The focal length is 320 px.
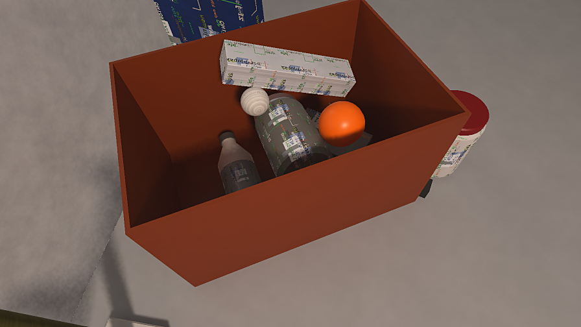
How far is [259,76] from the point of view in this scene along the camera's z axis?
0.417 metres

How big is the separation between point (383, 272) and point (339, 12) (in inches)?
15.90

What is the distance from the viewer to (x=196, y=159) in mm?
601

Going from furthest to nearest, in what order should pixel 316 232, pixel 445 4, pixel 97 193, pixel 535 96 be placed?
pixel 445 4
pixel 97 193
pixel 535 96
pixel 316 232

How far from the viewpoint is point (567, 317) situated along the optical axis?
43.5 centimetres

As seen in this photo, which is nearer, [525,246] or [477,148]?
[525,246]

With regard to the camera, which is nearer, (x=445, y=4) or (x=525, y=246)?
(x=525, y=246)

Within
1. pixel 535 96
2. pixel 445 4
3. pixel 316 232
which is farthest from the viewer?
pixel 445 4

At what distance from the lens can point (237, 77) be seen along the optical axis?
0.412 meters

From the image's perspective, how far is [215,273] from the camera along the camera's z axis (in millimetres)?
462

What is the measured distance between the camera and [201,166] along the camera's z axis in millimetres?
591

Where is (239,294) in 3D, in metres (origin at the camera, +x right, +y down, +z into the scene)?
(-0.075, 0.193, 0.469)

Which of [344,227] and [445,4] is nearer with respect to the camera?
[344,227]

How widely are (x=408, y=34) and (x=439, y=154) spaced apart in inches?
19.35

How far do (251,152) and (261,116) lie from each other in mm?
160

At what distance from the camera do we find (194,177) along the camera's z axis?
0.579 meters

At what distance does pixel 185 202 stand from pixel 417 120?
0.398 meters

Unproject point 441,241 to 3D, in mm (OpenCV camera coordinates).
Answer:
(238, 123, 500)

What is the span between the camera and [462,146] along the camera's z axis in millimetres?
480

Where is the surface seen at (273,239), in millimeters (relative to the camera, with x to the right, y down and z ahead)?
(-23, 104, 438)

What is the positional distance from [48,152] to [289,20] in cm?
50.9

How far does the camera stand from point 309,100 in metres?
0.628

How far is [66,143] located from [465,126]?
72.4cm
